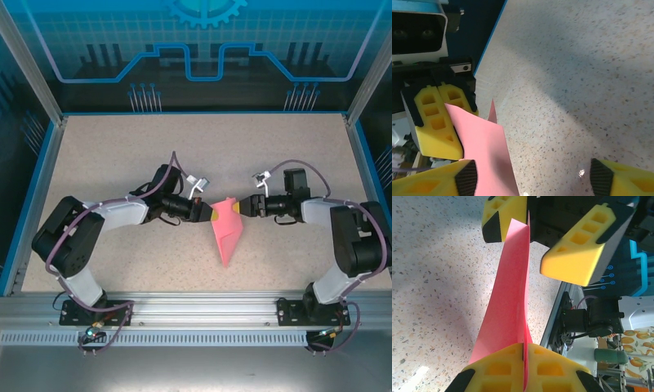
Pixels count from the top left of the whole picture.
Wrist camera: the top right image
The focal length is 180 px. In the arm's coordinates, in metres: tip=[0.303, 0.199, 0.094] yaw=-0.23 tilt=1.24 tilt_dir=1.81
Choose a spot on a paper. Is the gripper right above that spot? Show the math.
Paper: pixel (485, 150)
Spot straight below the gripper: (623, 180)
Gap right in the image: about -0.031 m
Gap up in the image: about 0.013 m
Image right, in the arm's axes = (cos(yaw), sin(yaw)) = (cos(-0.23), sin(-0.23)) = (0.974, -0.228)
Image up, in the arm's axes = (-sin(yaw), cos(yaw)) = (0.228, 0.974)
Move = gap right * image right + gap up * image up = -0.031 * (0.974, -0.228) + 0.013 * (0.228, 0.974) = (-0.027, 0.020) m
Goal = tip + move = (0.303, 0.199) + (-0.027, 0.020) = (0.276, 0.219) m
Distance to move = sqrt((-0.027)^2 + 0.020^2) = 0.034 m
Lined up (within 0.02 m)? 0.034 >= 0.02, so no
